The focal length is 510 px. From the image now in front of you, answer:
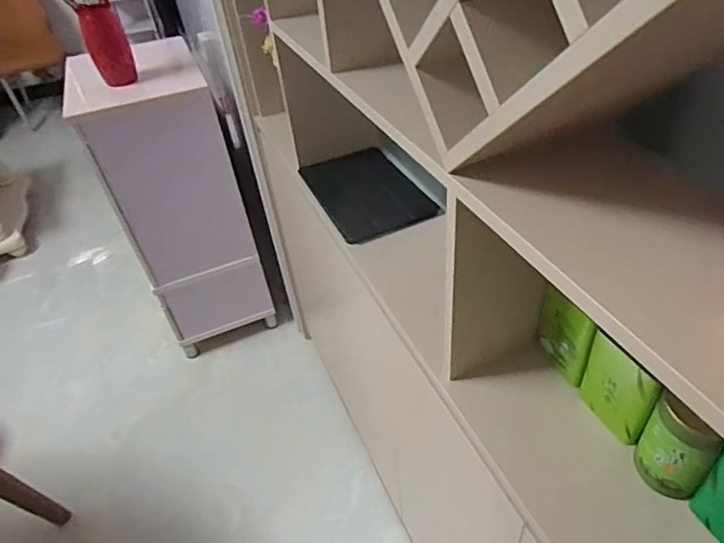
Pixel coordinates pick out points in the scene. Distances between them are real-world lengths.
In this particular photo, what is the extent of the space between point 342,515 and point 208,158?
1109mm

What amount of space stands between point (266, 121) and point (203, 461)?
4.002ft

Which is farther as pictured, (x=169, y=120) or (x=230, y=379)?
(x=230, y=379)

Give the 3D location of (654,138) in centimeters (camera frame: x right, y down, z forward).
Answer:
(30.1, -13.7, 50.5)

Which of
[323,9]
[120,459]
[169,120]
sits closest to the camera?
[323,9]

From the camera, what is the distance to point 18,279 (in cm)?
241.3

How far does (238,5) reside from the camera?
1189mm

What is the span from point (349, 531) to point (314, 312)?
2.508ft

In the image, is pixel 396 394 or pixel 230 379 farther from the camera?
pixel 230 379

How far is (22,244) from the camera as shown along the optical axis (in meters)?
2.49

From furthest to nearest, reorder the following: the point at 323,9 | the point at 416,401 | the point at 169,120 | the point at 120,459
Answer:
the point at 120,459 → the point at 169,120 → the point at 416,401 → the point at 323,9

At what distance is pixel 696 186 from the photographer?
0.50 m

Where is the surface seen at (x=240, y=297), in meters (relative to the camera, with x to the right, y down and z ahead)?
(-0.432, 0.093, 1.878)

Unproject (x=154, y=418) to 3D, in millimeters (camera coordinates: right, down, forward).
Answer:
(-746, 533, 1932)

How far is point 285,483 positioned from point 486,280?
1.41 m

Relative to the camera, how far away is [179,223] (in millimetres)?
1661

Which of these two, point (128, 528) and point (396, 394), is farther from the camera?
point (128, 528)

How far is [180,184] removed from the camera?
1.59 metres

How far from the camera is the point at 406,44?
479 mm

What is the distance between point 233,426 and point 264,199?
2.917 feet

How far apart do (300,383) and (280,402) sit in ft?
0.33

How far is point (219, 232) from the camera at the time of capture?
1701 millimetres

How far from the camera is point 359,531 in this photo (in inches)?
56.35
